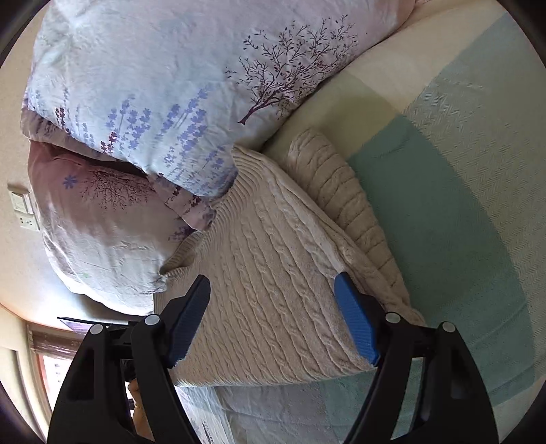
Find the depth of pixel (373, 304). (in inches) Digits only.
3.2

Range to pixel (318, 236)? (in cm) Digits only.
12.7

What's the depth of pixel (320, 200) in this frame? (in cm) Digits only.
14.1

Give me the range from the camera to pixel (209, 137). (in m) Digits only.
0.202

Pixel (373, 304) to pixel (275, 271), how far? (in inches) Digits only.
3.4

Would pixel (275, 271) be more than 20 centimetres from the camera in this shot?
no

